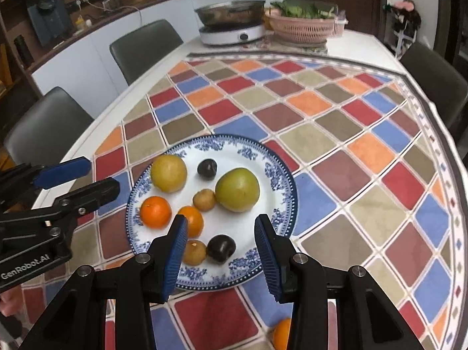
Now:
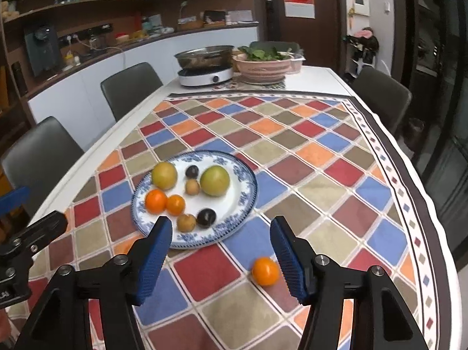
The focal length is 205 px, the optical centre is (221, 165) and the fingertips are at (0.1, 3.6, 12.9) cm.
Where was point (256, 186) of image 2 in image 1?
[296, 199]
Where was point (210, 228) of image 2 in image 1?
[225, 264]
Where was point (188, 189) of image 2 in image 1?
[197, 202]
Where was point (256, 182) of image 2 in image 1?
[296, 193]
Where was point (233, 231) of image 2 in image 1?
[256, 273]
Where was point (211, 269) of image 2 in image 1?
[222, 320]
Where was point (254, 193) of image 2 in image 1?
[292, 211]
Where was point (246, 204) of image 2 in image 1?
[279, 230]
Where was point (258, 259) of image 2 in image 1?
[285, 318]
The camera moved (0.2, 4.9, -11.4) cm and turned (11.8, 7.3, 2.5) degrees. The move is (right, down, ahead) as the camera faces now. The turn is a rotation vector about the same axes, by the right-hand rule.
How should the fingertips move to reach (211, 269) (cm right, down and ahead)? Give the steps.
Same point in image 1: (222, 320)
Lens distortion: too large to triangulate
Depth ~ 24.0 cm
Right of the camera ~ -1.2 cm
Down from the camera ~ 13.6 cm
Offset = (right, down, depth) - fingertips = (-1.2, 13.6, 24.0) - (0.1, 3.6, 12.9) = (-1.3, 10.0, 11.1) cm
Is that point where the fingertips would close? no
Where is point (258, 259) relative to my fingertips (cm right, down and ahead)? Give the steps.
Same point in image 1: (285, 318)
Lens distortion: too large to triangulate
Depth ~ 22.0 cm
Right of the camera ~ 4.4 cm
Down from the camera ~ 11.2 cm
Offset = (right, down, depth) - fingertips = (4.4, 11.2, 22.0) - (0.1, 3.6, 12.9) = (4.3, 7.6, 9.1) cm
Is that point where the fingertips would close? no
